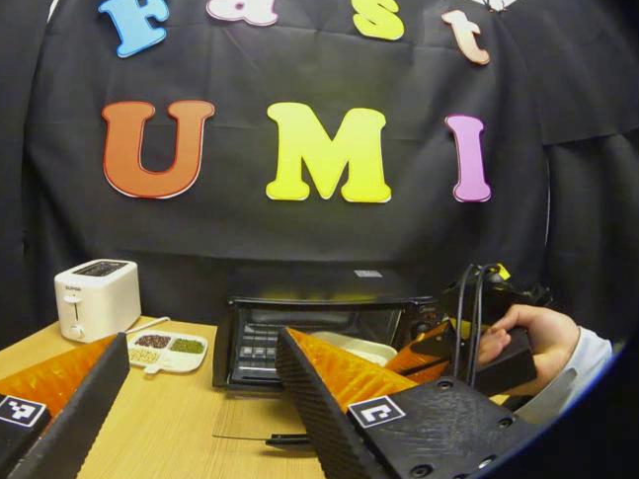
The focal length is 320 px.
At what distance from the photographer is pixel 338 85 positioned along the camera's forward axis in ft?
2.603

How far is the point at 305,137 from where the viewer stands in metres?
0.765

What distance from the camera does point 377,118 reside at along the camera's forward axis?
2.617 ft

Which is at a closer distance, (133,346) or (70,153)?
(133,346)

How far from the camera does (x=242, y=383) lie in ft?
1.399

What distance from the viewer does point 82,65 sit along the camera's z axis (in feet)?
1.809

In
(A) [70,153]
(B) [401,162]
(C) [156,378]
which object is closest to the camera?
(C) [156,378]

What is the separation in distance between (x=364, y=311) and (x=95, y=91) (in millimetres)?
863

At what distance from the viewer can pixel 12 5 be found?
0.263 metres

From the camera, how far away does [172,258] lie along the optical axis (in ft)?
2.287

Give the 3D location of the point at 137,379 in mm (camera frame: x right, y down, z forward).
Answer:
(-260, 269, 400)

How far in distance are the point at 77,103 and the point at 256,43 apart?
1.768 feet

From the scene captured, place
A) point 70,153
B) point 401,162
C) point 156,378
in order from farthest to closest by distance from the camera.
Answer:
point 401,162, point 70,153, point 156,378

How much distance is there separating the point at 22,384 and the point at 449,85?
1.140 meters

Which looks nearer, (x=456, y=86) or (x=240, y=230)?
(x=240, y=230)

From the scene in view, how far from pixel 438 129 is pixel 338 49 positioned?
39.0 centimetres

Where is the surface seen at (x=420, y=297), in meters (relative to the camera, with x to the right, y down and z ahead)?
(0.156, 0.098, 0.452)

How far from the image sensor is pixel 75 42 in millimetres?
520

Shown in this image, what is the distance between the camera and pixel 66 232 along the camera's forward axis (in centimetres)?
61.8

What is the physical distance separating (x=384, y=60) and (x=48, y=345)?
1.168 metres

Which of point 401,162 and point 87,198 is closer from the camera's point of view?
point 87,198

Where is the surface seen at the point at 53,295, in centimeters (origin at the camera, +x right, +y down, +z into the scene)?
(-69.6, 20.9, 62.7)

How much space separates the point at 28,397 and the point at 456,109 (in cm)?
109.4
